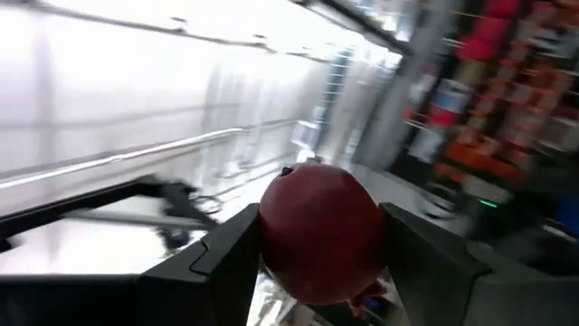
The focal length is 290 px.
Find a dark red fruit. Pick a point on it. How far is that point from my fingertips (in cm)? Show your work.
Where the fingertips would meet: pixel (318, 214), depth: about 10.9 cm
Dark red fruit: pixel (318, 230), depth: about 8.5 cm
Ahead = object depth - fingertip depth = 8.5 - 10.9 = -2.4 cm
Right of the fingertips: about -0.2 cm
Down from the fingertips: about 0.1 cm
Straight-line distance = sqrt(ahead^2 + right^2 + down^2) = sqrt((-2.4)^2 + (-0.2)^2 + 0.1^2) = 2.4 cm
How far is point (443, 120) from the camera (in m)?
1.985
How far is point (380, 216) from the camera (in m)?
0.096
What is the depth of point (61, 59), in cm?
134.0
